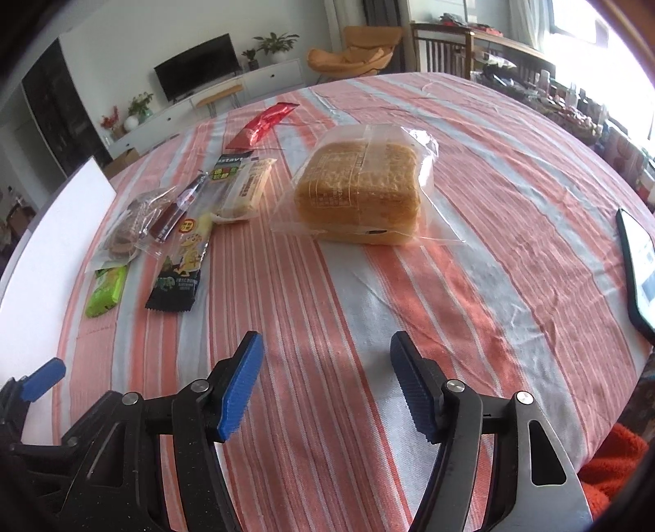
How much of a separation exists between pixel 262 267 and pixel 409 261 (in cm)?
9.6

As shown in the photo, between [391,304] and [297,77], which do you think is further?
[297,77]

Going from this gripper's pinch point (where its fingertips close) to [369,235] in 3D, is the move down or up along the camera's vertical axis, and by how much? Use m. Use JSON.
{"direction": "up", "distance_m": 0.057}

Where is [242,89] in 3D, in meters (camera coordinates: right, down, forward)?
(-0.781, -1.750, 1.882)

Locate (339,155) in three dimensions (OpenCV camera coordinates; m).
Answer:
(0.010, -0.073, 0.148)

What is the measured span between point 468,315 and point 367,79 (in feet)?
1.878

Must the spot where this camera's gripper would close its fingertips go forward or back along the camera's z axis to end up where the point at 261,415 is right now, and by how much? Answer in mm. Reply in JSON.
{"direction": "back", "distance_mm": 18}

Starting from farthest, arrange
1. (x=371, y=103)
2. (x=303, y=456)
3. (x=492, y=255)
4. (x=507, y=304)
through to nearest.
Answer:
(x=371, y=103), (x=492, y=255), (x=507, y=304), (x=303, y=456)

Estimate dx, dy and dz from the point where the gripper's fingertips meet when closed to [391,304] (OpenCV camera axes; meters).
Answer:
(0.036, -0.018, 0.006)

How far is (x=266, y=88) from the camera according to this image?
2.051m

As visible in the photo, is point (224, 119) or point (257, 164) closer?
point (257, 164)

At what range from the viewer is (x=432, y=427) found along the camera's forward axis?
0.199 feet

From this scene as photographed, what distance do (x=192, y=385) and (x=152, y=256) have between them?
0.186m

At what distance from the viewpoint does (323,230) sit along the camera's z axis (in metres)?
0.148

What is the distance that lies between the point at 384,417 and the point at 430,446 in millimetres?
28

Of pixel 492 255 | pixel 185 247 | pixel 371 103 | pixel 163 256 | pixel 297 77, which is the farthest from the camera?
pixel 297 77

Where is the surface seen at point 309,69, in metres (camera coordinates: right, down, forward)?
(-0.154, -2.094, 2.013)

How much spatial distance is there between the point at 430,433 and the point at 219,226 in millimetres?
211

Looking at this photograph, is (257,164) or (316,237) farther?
(257,164)

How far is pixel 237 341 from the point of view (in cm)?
13.8

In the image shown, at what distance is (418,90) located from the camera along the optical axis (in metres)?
0.369

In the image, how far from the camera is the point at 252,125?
0.289 m

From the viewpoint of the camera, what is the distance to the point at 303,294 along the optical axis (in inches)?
5.91

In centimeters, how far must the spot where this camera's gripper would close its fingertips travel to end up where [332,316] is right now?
1.5

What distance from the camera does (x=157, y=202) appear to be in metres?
0.235

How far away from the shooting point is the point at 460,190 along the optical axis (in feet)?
0.593

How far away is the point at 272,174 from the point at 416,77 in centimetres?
49.6
